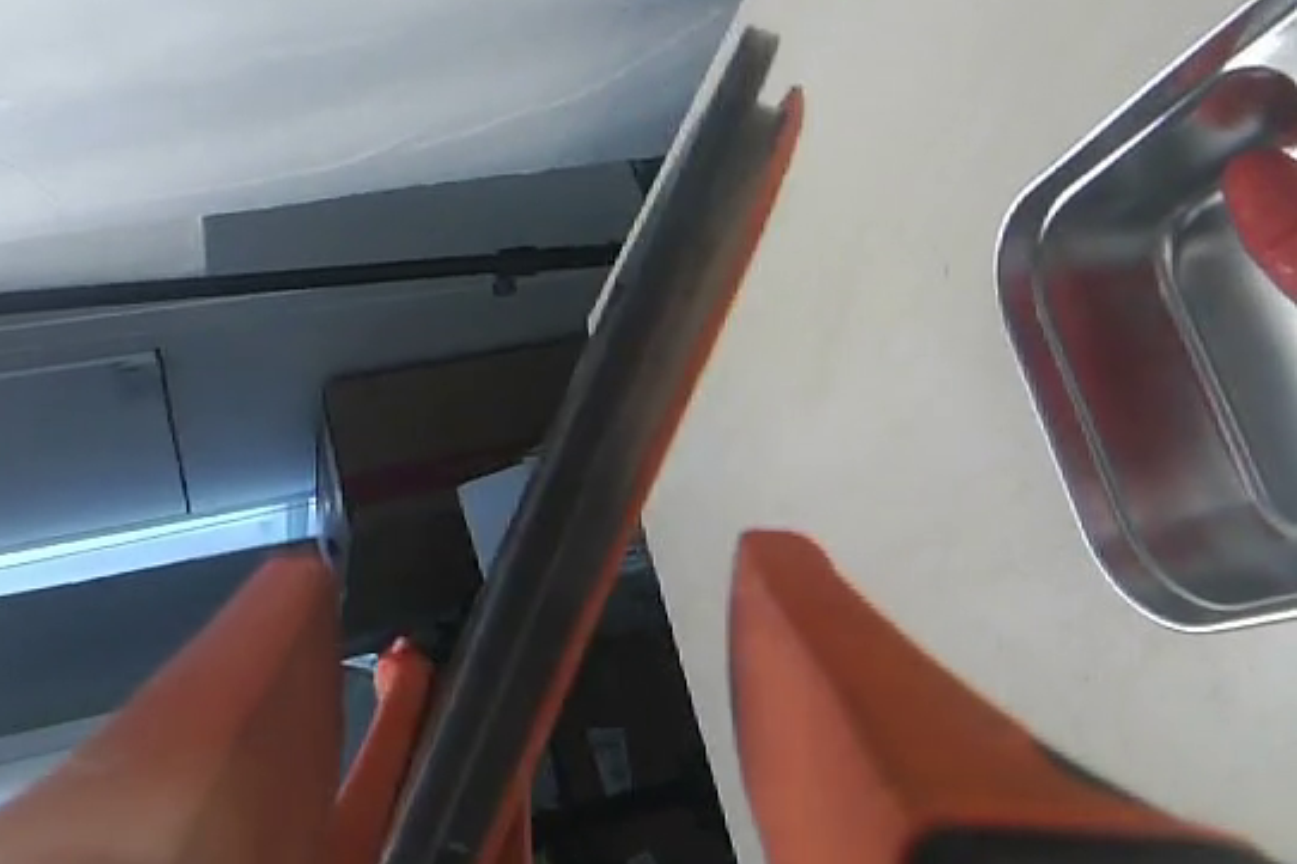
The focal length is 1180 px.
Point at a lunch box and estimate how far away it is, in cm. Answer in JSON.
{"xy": [1106, 367], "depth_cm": 40.6}
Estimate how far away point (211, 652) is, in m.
0.094
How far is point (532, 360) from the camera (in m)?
1.948
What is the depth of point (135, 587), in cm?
240.8
